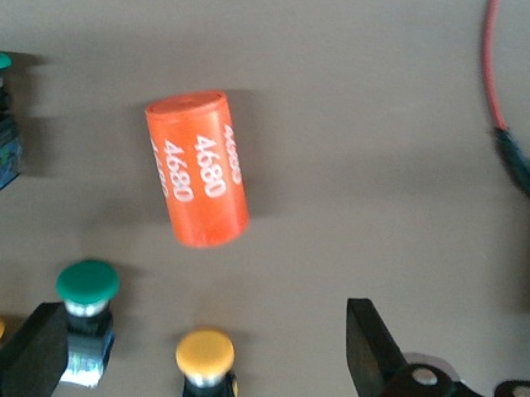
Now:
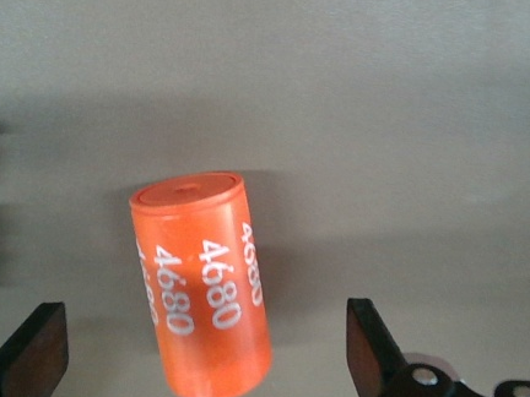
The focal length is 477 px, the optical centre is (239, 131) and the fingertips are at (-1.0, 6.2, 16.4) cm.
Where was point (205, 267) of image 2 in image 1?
[199, 154]
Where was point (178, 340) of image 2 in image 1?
[182, 205]
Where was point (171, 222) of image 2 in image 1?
[175, 124]
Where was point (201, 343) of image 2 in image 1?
[198, 207]
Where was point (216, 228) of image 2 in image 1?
[206, 128]
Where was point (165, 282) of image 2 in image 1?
[172, 166]
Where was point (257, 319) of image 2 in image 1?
[237, 192]
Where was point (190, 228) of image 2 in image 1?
[188, 128]
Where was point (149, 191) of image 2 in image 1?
[158, 104]
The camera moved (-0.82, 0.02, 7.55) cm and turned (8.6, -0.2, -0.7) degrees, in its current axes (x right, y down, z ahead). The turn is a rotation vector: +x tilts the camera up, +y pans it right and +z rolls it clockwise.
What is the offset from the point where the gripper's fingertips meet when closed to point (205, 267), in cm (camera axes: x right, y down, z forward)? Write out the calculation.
Same point in image 1: (199, 154)
Lens distortion: small
With the camera's turn undone = (199, 154) rotated by (-8.6, 0.2, 0.7) degrees = (199, 226)
Parallax in y = 226 - 267 = -41 px
Pixels from centre = 226 - 131 = 95 px
Depth = (focal length × move down - pixels from centre × move ahead) / parallax = (477 × 0.02 - 95 × 7.55) / (-41) = (9.54 - 717.25) / (-41) = -707.71 / (-41) = 17.3 cm
Right of the camera = (x - centre x) × depth / focal length = (205 - 239) × 17.3 / 477 = -1.2 cm
Down from the camera = (y - centre y) × depth / focal length = (267 - 131) × 17.3 / 477 = 4.9 cm
Offset = (right, down, depth) - fingertips = (-1.2, 4.9, 17.3) - (-1.0, 6.2, 16.4) = (-0.2, -1.3, 0.9) cm
Between the fingers? maybe
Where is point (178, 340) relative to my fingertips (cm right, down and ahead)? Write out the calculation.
Same point in image 1: (182, 205)
Lens distortion: small
With the camera's turn undone = (182, 205) rotated by (-8.6, 0.2, 0.7) degrees = (180, 280)
Parallax in y = 280 - 340 = -60 px
Pixels from centre = 280 - 131 = 149 px
Depth = (focal length × move down - pixels from centre × move ahead) / parallax = (477 × 0.02 - 149 × 7.55) / (-60) = (9.54 - 1124.95) / (-60) = -1115.41 / (-60) = 18.6 cm
Right of the camera = (x - centre x) × depth / focal length = (178 - 239) × 18.6 / 477 = -2.4 cm
Down from the camera = (y - centre y) × depth / focal length = (340 - 131) × 18.6 / 477 = 8.1 cm
Offset = (right, down, depth) - fingertips = (-2.4, 8.1, 18.6) - (-1.0, 6.2, 16.4) = (-1.4, 1.9, 2.2) cm
Between the fingers? no
